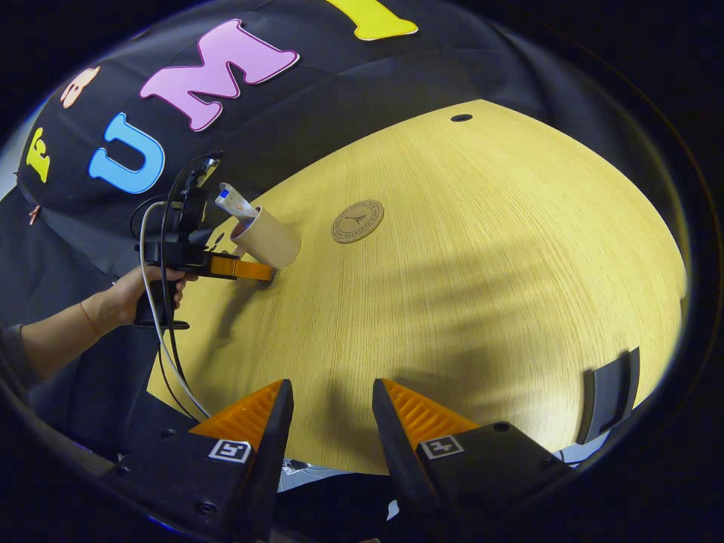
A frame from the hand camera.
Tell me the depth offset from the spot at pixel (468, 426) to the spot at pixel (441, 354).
~8 centimetres.
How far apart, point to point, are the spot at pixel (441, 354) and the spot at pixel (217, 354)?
~35 centimetres.
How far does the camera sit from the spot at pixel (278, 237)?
~36 centimetres.
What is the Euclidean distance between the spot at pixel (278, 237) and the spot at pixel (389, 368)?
~28 centimetres.
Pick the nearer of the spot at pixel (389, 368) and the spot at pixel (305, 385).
The spot at pixel (389, 368).
